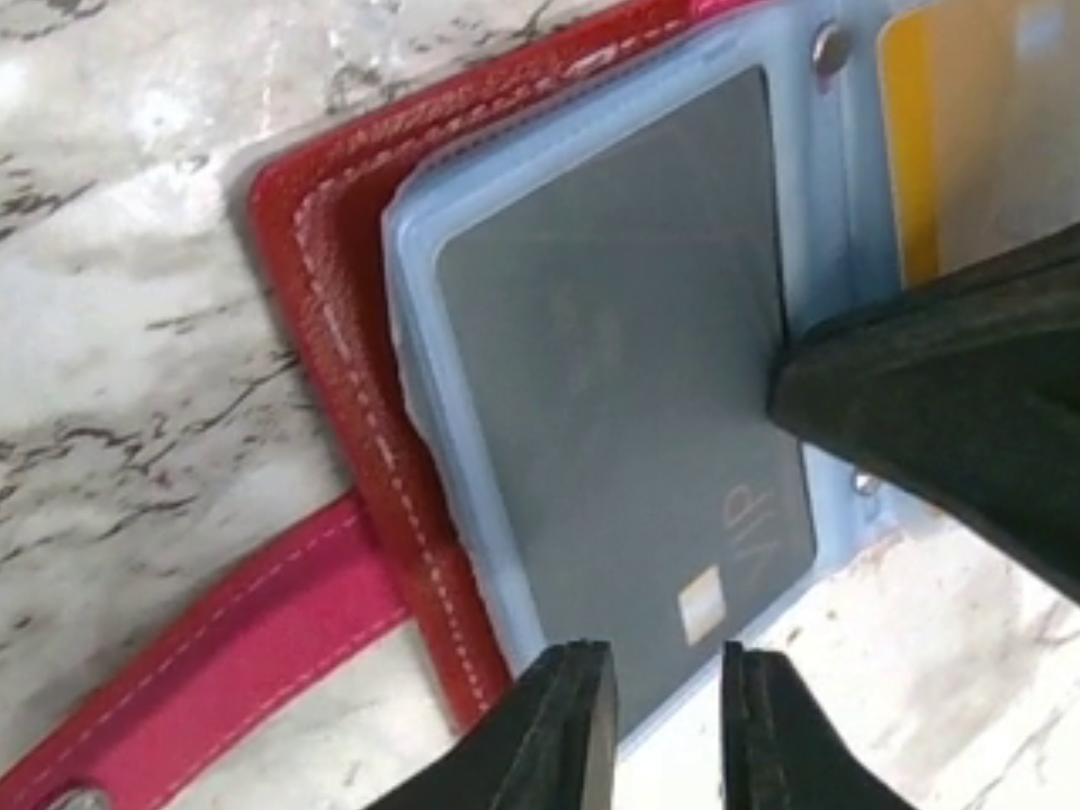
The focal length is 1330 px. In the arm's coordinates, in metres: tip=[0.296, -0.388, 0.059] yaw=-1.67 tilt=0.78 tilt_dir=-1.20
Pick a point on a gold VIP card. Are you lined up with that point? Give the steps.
Gold VIP card: at (1034, 86)
Going straight down, the gripper lands at: (510, 559)
Offset right in the picture ~ 0.089 m
Offset up in the picture ~ 0.048 m
Picture right, in the arm's axes = (cos(yaw), sin(yaw)) = (cos(-1.67), sin(-1.67)) = (-0.099, -0.995)
Picture up, in the arm's axes = (-sin(yaw), cos(yaw)) = (0.995, -0.099)
Move = offset right * picture right + offset up * picture up = 0.089 * (-0.099, -0.995) + 0.048 * (0.995, -0.099) = (0.039, -0.093) m
New position = tip + move = (0.296, -0.388) + (0.039, -0.093) = (0.335, -0.481) m
Length of the move = sqrt(0.039**2 + (-0.093)**2) = 0.101 m
Lined up (within 0.02 m)? 0.101 >= 0.02, so no
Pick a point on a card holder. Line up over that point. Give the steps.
Card holder: at (605, 264)
Going straight down, the gripper lands at: (510, 559)
Offset right in the picture ~ 0.018 m
Offset up in the picture ~ 0.036 m
Picture right, in the arm's axes = (cos(yaw), sin(yaw)) = (cos(-1.67), sin(-1.67)) = (-0.099, -0.995)
Picture up, in the arm's axes = (-sin(yaw), cos(yaw)) = (0.995, -0.099)
Move = offset right * picture right + offset up * picture up = 0.018 * (-0.099, -0.995) + 0.036 * (0.995, -0.099) = (0.034, -0.021) m
New position = tip + move = (0.296, -0.388) + (0.034, -0.021) = (0.330, -0.409) m
Length of the move = sqrt(0.034**2 + (-0.021)**2) = 0.040 m
Lined up already (within 0.02 m)? 0.040 >= 0.02, so no
